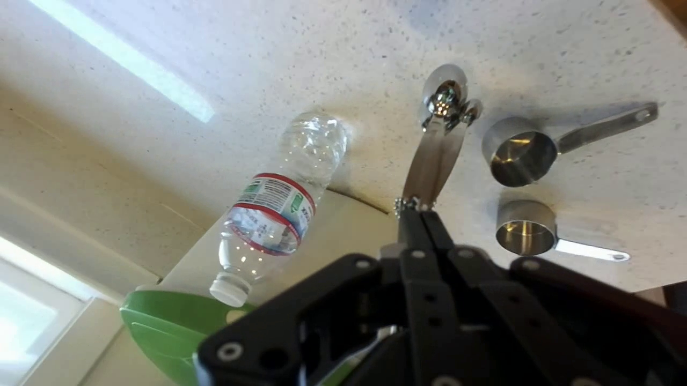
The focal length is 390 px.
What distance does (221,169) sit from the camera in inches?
20.84

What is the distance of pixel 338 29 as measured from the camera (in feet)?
1.068

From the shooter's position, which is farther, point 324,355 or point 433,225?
point 433,225

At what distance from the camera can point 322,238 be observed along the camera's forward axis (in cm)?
42.3

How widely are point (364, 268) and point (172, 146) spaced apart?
484 millimetres

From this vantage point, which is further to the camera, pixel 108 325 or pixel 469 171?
pixel 108 325

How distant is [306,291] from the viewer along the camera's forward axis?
0.106 meters

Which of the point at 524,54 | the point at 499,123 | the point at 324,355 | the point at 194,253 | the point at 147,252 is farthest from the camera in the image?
the point at 147,252

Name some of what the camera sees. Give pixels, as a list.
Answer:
- measuring spoons (432, 161)

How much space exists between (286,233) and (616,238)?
0.325m

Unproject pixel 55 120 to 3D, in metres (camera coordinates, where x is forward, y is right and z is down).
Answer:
(0.590, -0.435, -0.110)

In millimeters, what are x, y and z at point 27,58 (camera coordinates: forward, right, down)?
(500, -404, -172)

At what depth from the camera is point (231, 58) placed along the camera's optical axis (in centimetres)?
38.7

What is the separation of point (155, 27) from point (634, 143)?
44.3cm

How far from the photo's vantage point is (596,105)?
0.300 m

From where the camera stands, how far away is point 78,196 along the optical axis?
606 mm

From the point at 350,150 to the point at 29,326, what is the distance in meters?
0.563

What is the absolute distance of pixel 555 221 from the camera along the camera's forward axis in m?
0.401
